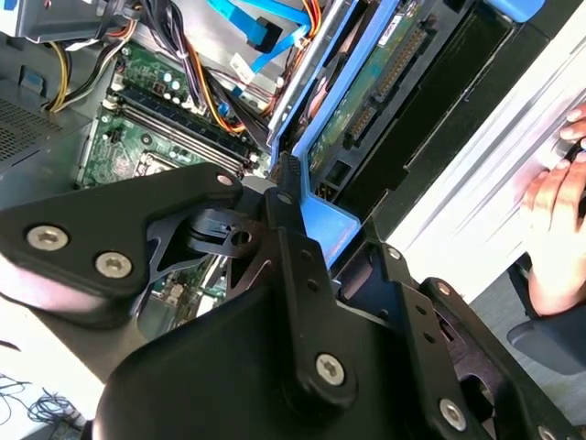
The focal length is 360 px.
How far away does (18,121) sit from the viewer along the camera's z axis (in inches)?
12.41

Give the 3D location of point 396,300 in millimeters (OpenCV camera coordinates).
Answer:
(28, 22, 97)

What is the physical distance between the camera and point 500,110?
37.5 cm

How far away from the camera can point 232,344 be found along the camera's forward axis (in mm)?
69

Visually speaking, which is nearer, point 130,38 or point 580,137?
point 130,38

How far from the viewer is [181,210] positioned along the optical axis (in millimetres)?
93

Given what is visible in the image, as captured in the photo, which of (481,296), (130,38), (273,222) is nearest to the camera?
(273,222)

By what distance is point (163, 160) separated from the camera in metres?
0.384

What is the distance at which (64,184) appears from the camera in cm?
38.7

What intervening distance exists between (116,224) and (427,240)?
433 millimetres

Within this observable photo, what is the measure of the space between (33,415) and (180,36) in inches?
90.29

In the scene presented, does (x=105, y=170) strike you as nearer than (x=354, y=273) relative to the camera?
No

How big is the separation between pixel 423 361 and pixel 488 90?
0.174 m

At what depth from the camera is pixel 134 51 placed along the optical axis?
13.20 inches

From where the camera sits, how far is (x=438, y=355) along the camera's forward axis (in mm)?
82

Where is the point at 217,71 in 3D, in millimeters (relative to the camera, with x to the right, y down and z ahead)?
(-63, -122, 304)

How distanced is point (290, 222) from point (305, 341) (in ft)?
0.155
